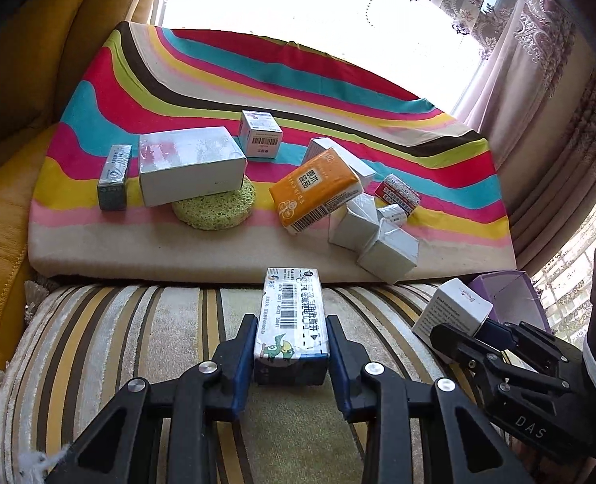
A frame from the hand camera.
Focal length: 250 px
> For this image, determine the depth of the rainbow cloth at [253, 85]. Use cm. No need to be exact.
49 cm
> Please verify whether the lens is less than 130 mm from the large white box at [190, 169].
no
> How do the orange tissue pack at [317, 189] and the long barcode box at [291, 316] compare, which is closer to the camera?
the long barcode box
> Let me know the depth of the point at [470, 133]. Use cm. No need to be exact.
50 cm
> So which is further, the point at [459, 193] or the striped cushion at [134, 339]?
the point at [459, 193]
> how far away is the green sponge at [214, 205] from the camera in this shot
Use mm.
191 mm
